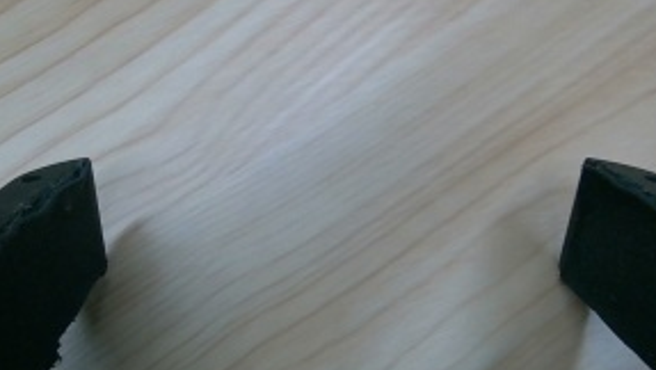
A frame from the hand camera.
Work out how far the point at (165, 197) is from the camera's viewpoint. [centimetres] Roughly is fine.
10 centimetres

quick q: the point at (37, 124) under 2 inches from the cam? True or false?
false

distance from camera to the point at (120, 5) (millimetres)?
117 millimetres

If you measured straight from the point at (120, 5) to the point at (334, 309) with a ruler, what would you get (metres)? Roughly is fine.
0.09 metres

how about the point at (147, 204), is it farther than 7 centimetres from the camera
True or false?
true

